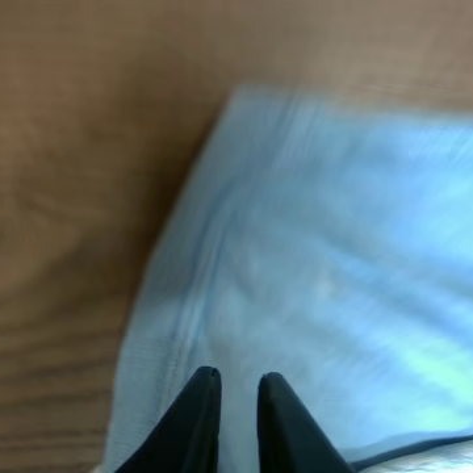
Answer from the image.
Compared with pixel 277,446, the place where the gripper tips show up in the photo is higher.
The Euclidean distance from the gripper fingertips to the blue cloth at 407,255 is 67 mm.
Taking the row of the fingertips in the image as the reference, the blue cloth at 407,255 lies above it.
